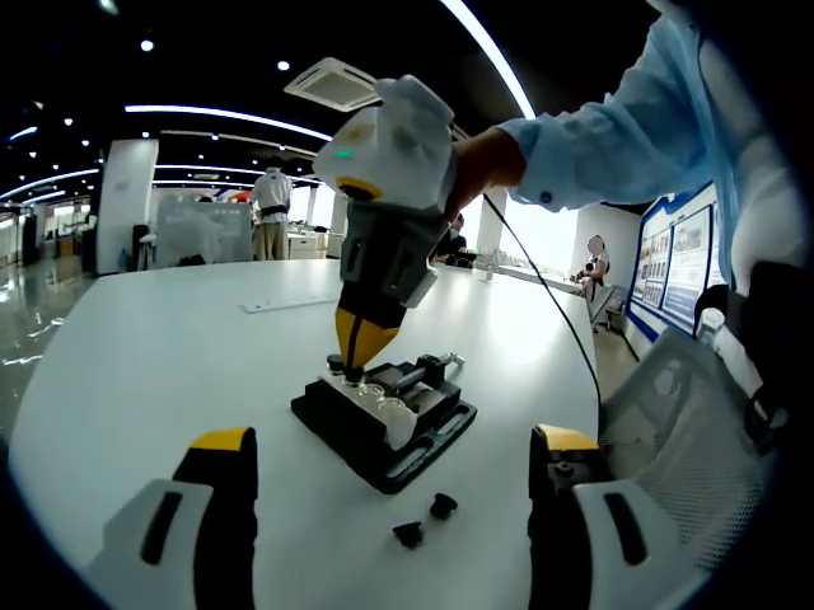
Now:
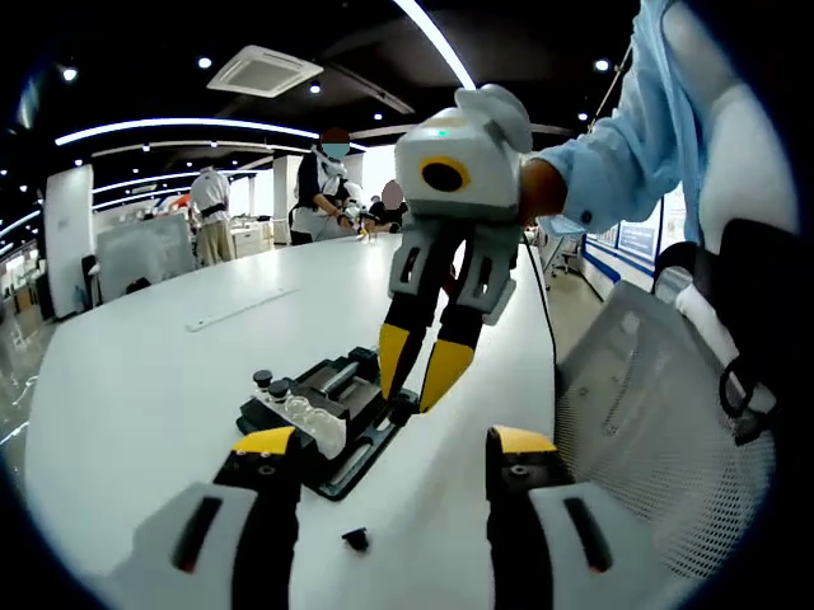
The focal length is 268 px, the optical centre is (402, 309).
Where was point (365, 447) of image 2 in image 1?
[423, 448]
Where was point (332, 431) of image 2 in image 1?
[403, 422]
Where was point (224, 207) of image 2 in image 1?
[285, 210]
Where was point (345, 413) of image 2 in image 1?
[415, 409]
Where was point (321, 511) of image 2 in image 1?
[372, 503]
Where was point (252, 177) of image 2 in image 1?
[314, 187]
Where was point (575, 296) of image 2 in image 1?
[614, 356]
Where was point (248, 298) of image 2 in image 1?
[308, 296]
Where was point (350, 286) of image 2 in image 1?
hidden
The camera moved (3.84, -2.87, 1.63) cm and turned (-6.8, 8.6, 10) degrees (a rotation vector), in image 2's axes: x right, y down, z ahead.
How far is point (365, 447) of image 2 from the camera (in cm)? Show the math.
Same point in image 1: (423, 448)
Lens distortion: too large to triangulate
Estimated depth ≈ 21.5 cm
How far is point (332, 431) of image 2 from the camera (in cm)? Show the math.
Same point in image 1: (403, 422)
Lens distortion: too large to triangulate
Estimated depth ≈ 18.5 cm
